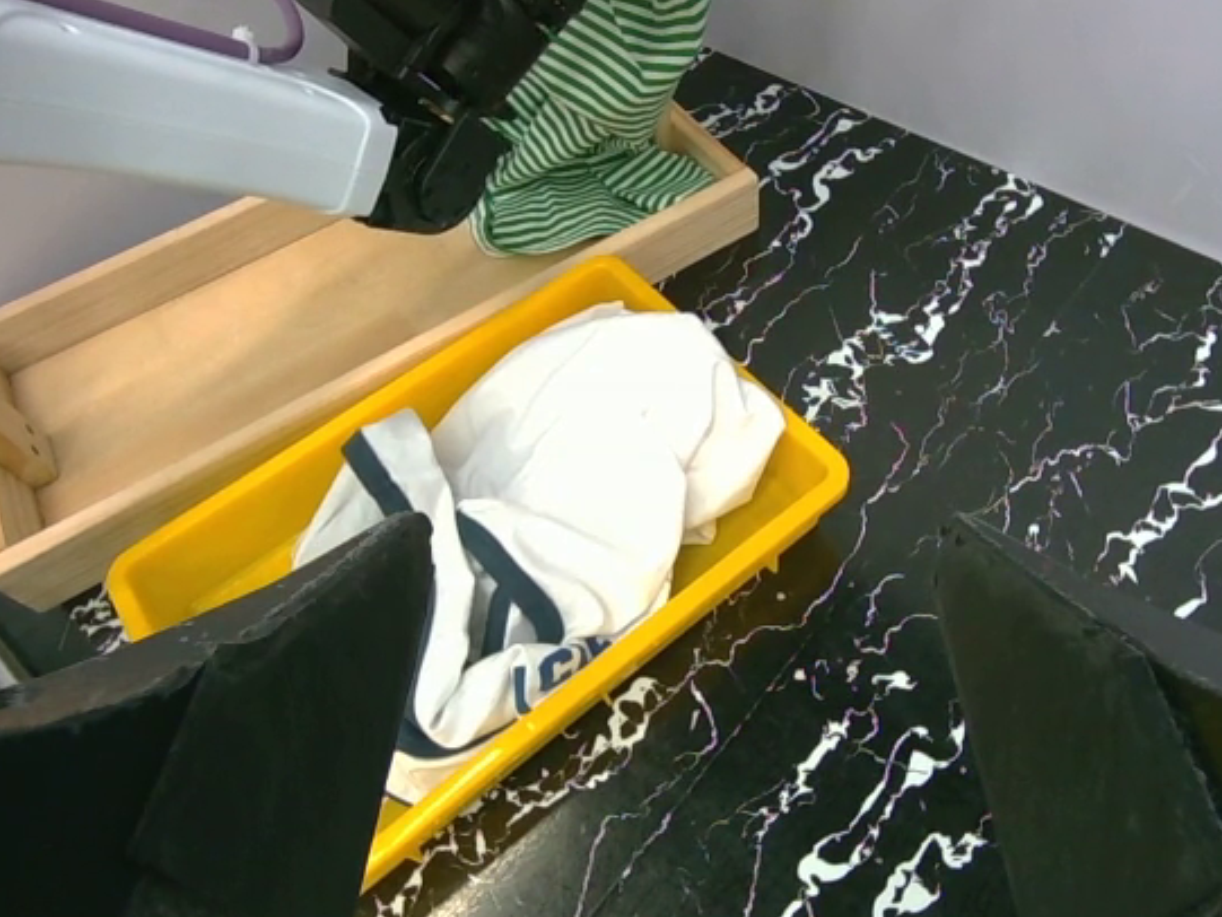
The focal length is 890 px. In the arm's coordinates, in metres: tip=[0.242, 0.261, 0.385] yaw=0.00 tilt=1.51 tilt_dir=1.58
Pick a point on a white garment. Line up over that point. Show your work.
White garment: at (597, 455)
Spot straight below the gripper: (749, 892)
Gap right in the picture ≈ -0.075 m
Gap up in the picture ≈ 0.216 m
Picture right, in the arm's axes = (cos(yaw), sin(yaw)) = (cos(0.00), sin(0.00)) = (1.000, 0.000)
Picture up, in the arm's axes = (-sin(yaw), cos(yaw)) = (0.000, 1.000)
Move = gap right · picture right + gap up · picture up = -0.075 · (1.000, 0.000) + 0.216 · (0.000, 1.000) = (-0.075, 0.216) m
Target = tip + move = (0.242, 0.261) + (-0.075, 0.216) = (0.167, 0.477) m
Length of the move = √((-0.075)² + 0.216²) = 0.229 m
Lined up before moving (within 0.02 m)? 0.229 ≥ 0.02, so no
